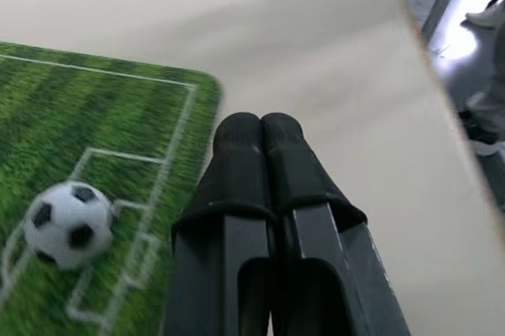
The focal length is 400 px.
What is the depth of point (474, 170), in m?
0.16
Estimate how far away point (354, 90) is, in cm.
20.0
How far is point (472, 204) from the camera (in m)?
0.15
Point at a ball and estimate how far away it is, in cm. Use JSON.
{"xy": [68, 221], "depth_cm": 10.7}
